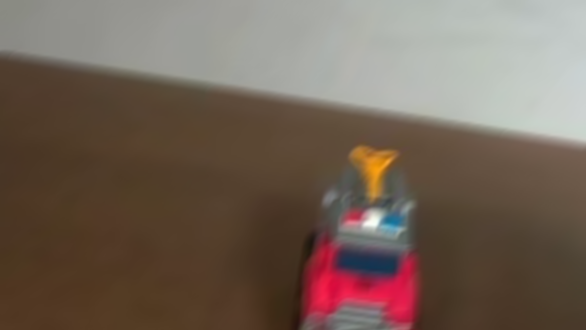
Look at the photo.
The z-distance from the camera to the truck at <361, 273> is 321 mm.
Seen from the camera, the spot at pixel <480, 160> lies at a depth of 549 mm.
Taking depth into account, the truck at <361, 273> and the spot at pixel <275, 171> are 192 mm apart.
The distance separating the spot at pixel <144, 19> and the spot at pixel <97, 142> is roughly 154 mm.
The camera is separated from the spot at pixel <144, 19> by 615 mm.
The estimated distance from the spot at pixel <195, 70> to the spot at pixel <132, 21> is 70 mm.
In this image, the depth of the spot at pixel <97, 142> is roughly 512 mm.
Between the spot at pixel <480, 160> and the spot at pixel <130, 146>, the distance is 281 mm.
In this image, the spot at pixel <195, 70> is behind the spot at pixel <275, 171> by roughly 130 mm.
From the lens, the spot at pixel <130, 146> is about 511 mm away.
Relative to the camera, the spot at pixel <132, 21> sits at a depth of 618 mm.
